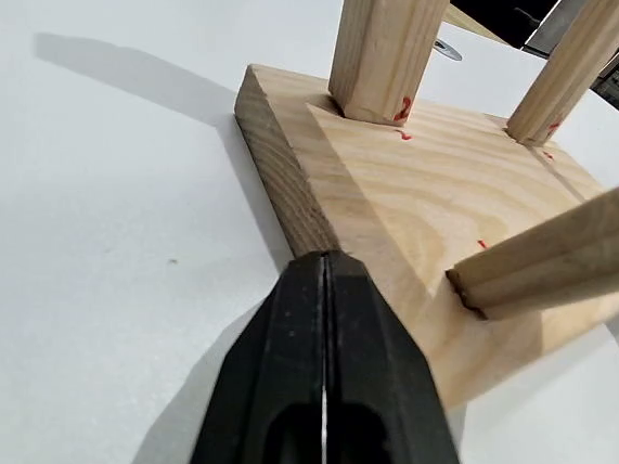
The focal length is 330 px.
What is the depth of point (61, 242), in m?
0.096
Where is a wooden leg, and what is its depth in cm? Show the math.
Pixel: (608, 245)
Edges: (560, 215), (597, 295)
Span in pixels = √((597 - 560)² + (295 - 215)²) = 88 px
Actual span ≈ 2.3 cm
Distance from the camera = focal length · actual span / span in pixels = 330 · 2.3 / 88 = 8.6 cm
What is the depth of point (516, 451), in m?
0.110
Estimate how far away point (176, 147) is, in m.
0.138
